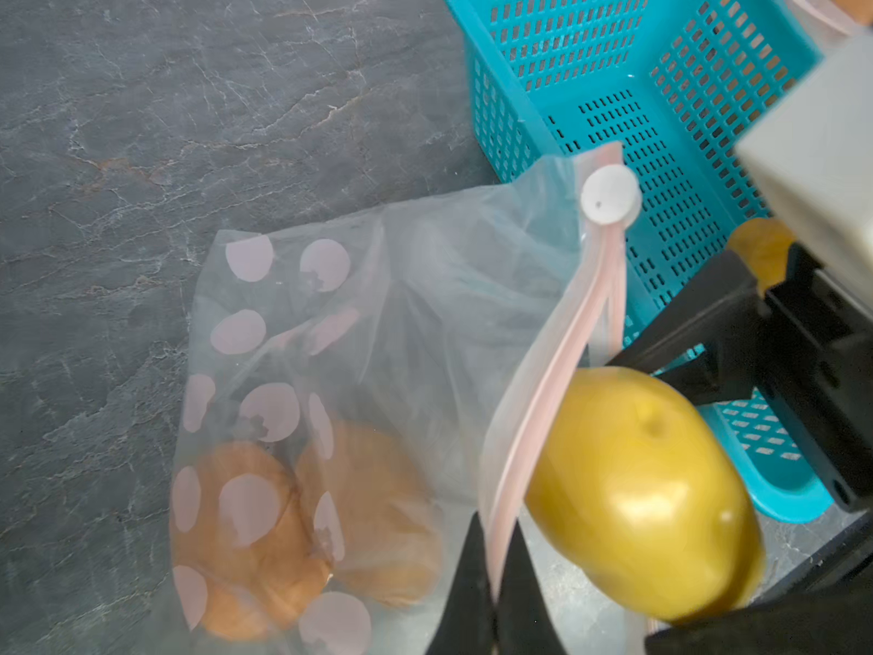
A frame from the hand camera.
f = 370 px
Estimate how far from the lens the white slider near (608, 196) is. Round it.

Depth: 4 inches.

